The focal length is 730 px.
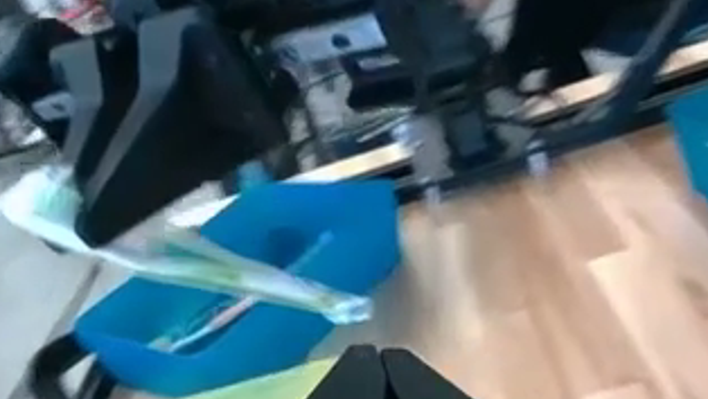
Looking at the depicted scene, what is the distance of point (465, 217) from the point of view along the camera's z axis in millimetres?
696

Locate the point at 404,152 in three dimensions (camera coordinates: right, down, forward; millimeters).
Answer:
(57, -54, 861)

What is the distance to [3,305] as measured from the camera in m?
3.321

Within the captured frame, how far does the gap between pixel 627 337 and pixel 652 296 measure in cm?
4.6

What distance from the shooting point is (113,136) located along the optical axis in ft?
0.828

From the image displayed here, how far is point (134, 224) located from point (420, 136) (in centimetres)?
61.2

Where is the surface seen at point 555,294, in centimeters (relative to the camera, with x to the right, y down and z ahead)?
(14.6, 6.9, 53.4)

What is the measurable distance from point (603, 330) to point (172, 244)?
1.090 feet

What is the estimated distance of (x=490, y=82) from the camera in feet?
2.404

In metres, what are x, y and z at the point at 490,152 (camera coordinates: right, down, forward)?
(0.137, -0.047, 0.754)

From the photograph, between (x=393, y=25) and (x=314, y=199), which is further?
(x=314, y=199)

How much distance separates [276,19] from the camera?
0.252 meters

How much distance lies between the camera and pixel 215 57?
24.3cm

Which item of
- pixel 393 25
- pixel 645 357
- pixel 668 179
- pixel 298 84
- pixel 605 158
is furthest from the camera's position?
pixel 605 158

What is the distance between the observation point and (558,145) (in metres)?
0.739

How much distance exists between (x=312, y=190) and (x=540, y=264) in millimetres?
235

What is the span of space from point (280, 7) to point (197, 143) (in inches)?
2.09

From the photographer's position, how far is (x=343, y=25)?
0.236 metres

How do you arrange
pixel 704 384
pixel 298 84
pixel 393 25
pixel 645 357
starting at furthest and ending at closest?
pixel 645 357 > pixel 704 384 > pixel 298 84 > pixel 393 25

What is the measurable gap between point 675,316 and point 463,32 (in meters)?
0.329

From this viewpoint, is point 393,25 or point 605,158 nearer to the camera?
point 393,25

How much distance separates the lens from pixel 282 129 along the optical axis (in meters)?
0.261
